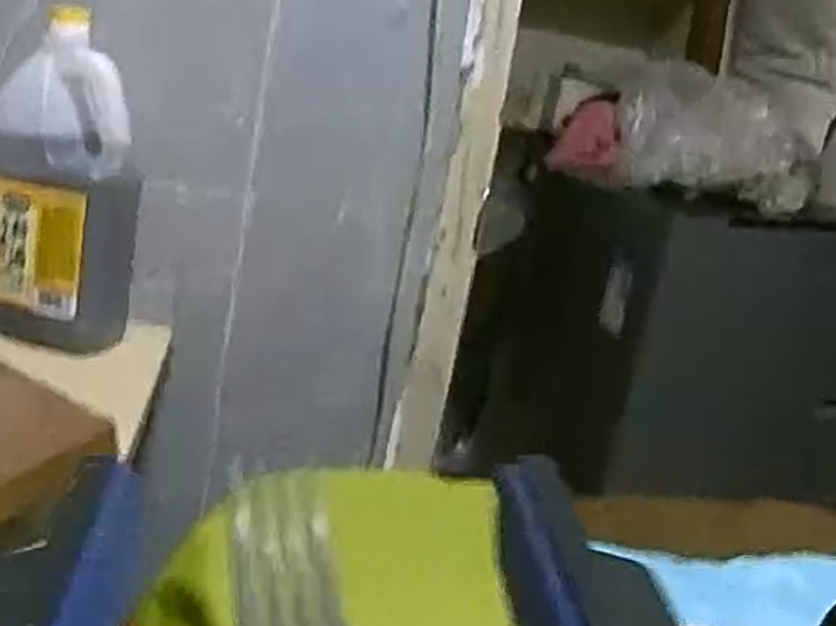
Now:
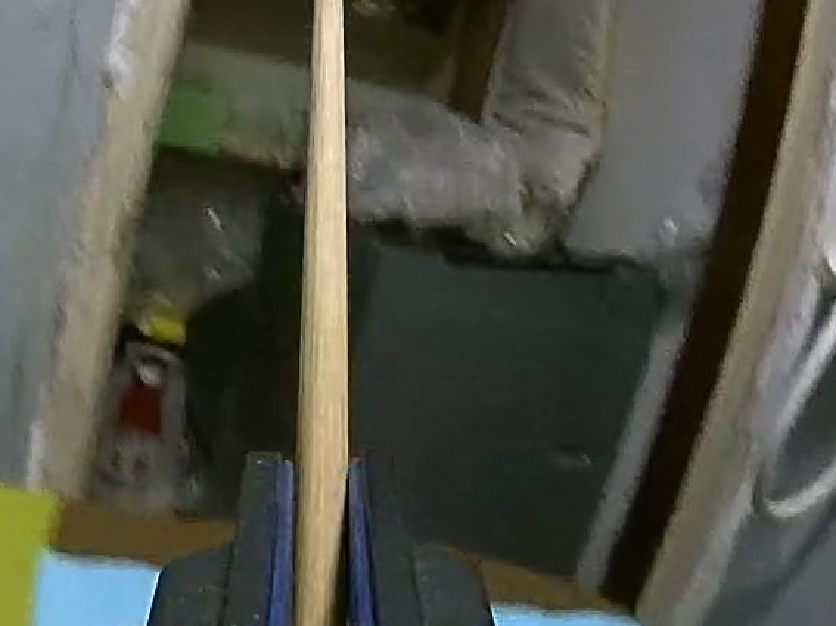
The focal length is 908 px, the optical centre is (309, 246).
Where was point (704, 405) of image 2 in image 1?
out of view
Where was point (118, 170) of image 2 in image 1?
[475, 157]
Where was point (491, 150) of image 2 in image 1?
[758, 113]
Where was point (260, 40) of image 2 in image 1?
hidden
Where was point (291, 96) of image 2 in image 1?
[540, 62]
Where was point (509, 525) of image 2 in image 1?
[779, 478]
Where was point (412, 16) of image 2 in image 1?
out of view
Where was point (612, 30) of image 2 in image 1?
out of view
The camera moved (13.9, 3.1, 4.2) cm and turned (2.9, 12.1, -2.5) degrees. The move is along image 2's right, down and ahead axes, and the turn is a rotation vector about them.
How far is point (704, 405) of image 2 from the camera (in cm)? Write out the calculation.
Same point in image 1: out of view, so can't triangulate
Estimated depth ≈ 97.8 cm
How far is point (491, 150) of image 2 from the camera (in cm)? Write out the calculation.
Same point in image 1: (758, 113)
Lens distortion: too large to triangulate
Estimated depth ≈ 133.7 cm
